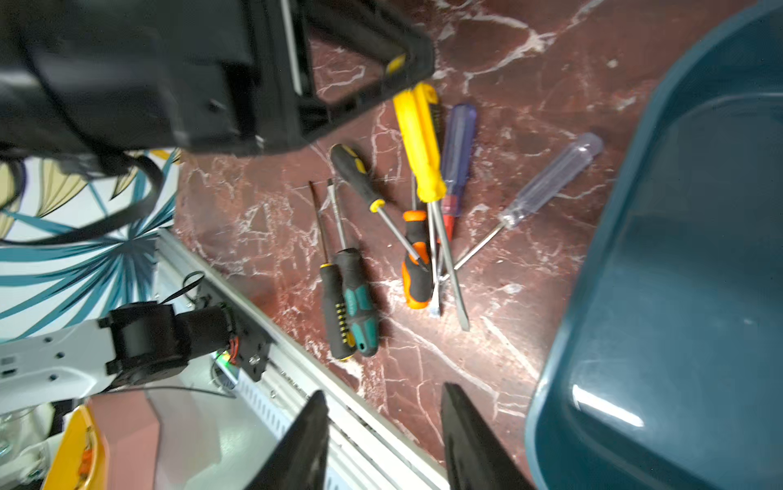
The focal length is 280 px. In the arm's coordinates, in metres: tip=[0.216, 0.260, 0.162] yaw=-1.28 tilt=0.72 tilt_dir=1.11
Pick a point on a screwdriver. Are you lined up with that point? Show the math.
Screwdriver: at (332, 303)
Where the gripper would land if it went straight down: (486, 309)
Error right in the picture ≈ -0.150 m
Error up in the picture ≈ -0.009 m (measured parallel to the ground, though from here the point appears above the landing spot)
Picture right, in the arm's axes = (cos(yaw), sin(yaw)) = (cos(-1.28), sin(-1.28)) = (0.287, -0.958)
Picture up, in the arm's axes = (-sin(yaw), cos(yaw)) = (0.958, 0.287)
Move = error right × picture right + error up × picture up = -0.150 × (0.287, -0.958) + (-0.009) × (0.958, 0.287) = (-0.052, 0.141) m
Target = tip + move = (0.216, 0.260) + (-0.052, 0.141) = (0.164, 0.401) m
Length of the move = √((-0.052)² + 0.141²) = 0.150 m
Lined up (within 0.02 m)? 0.150 ≥ 0.02, so no
